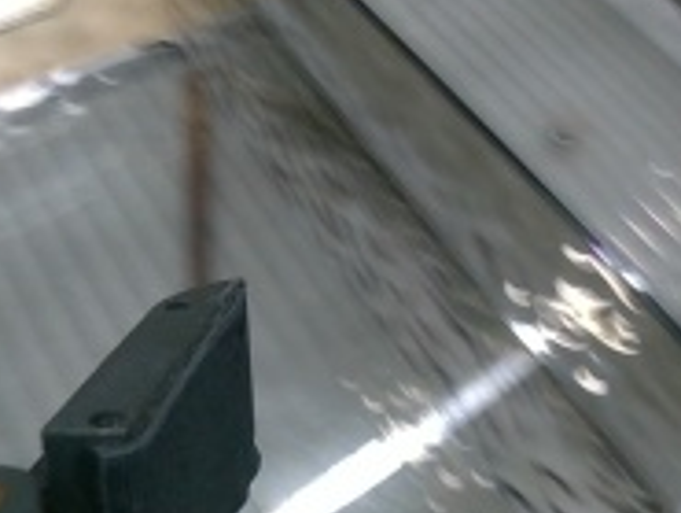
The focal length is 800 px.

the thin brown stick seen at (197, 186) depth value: 28.9cm.
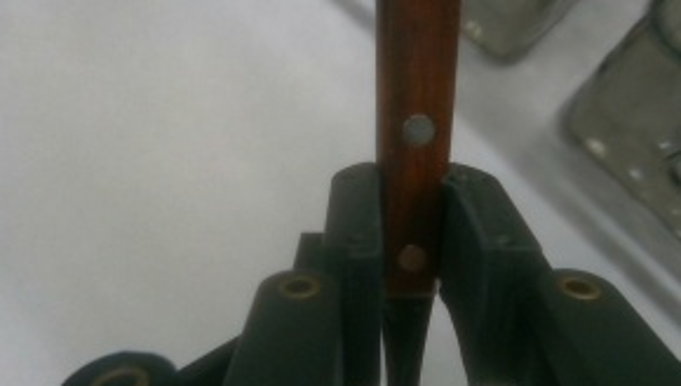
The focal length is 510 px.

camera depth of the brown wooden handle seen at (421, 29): 7.4cm.
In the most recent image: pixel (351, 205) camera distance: 8.1cm.
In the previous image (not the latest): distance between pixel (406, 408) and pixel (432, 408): 0.8cm.
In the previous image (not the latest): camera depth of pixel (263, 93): 28.0cm.
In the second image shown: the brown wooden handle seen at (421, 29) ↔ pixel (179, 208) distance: 14.4cm.
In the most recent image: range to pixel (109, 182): 19.9cm.
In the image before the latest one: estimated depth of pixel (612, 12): 34.6cm.
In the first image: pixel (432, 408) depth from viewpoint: 24.6cm.
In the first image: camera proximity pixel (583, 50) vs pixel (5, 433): Pixel (5, 433).
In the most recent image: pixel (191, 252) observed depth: 19.2cm.
